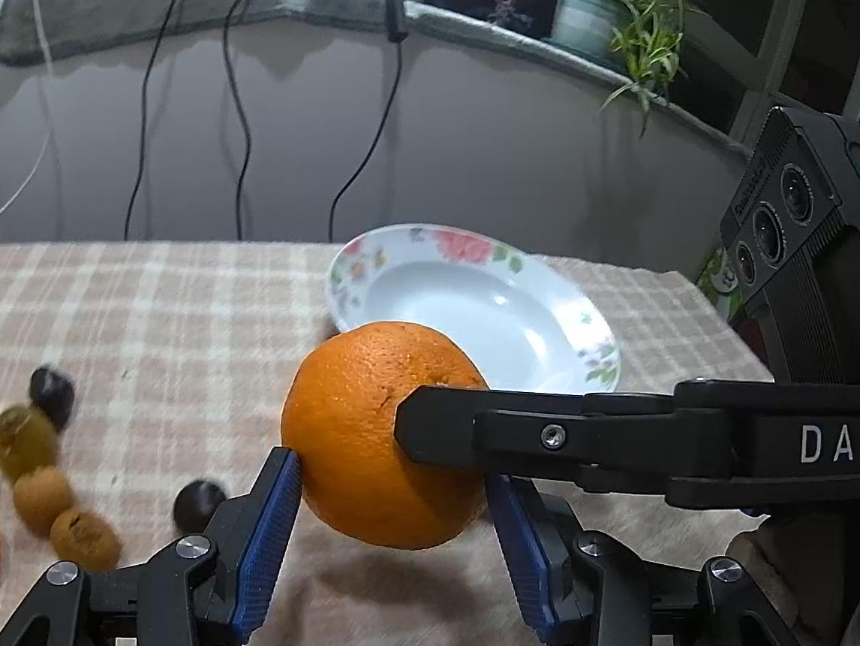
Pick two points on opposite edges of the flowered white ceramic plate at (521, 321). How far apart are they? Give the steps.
True size ≈ 17.9 cm
Opposite edges: (337, 255), (620, 361)
Apparent size = √((620 - 337)² + (361 - 255)²) = 302 px
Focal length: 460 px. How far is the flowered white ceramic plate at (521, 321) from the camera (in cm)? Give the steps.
Distance = focal length · true size / apparent size = 460 · 17.9 / 302 = 27.3 cm
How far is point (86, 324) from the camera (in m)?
0.217
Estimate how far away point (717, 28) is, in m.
1.104
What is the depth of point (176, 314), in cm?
24.3
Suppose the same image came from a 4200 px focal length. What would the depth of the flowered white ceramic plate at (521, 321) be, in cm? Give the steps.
Distance = focal length · true size / apparent size = 4200 · 17.9 / 302 = 248.9 cm
